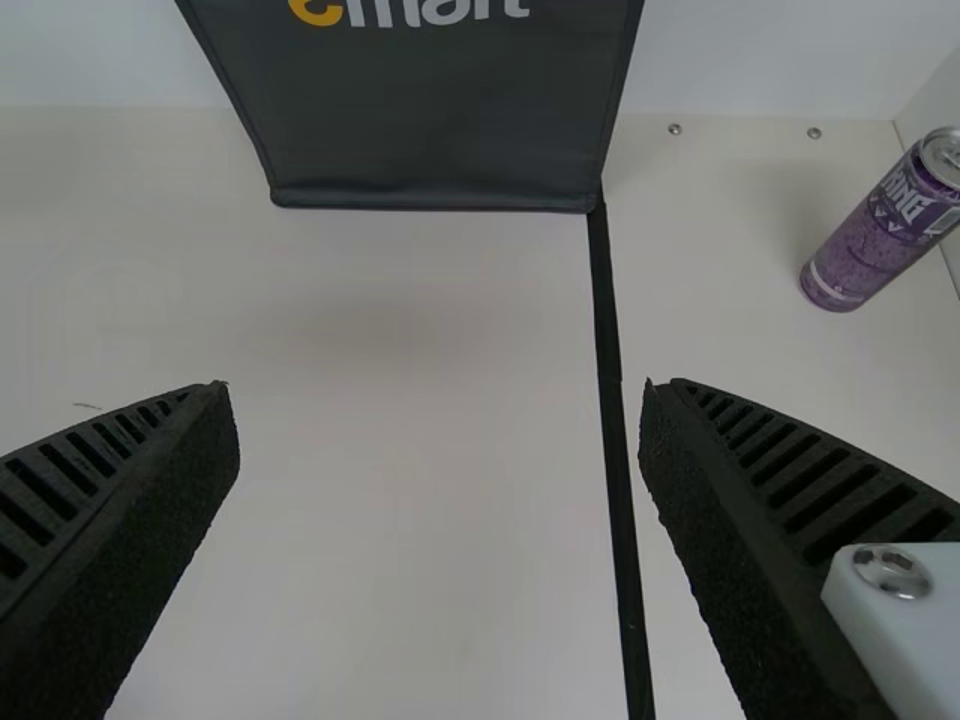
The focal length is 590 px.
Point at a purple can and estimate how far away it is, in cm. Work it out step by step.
Position in the image: (885, 225)
Endpoints: (866, 197), (926, 252)
Apparent size = √((926 − 866)² + (252 − 197)²) = 81 px
Actual size ≈ 5.6 cm
Distance from the camera = focal length × actual size ÷ apparent size = 590 × 5.6 ÷ 81 = 40.8 cm
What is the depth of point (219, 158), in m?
0.563
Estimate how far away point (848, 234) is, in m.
0.443
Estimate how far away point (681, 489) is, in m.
0.095
